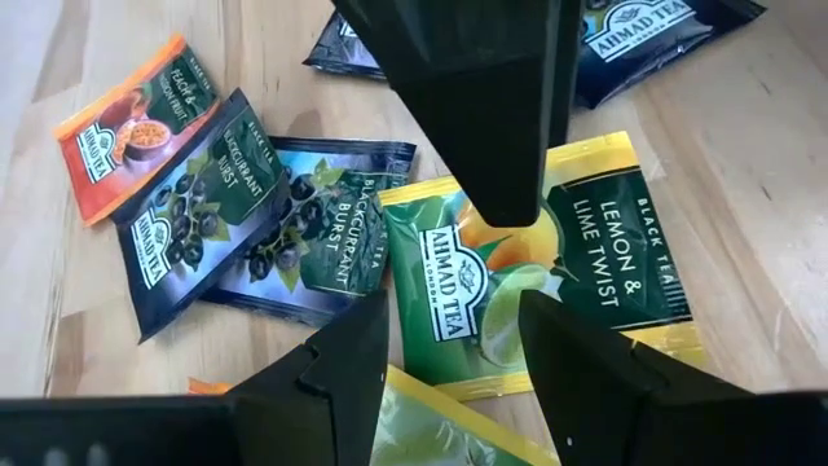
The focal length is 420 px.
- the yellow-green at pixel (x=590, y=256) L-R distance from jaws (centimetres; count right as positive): +3.6
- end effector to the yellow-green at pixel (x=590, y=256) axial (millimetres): 11
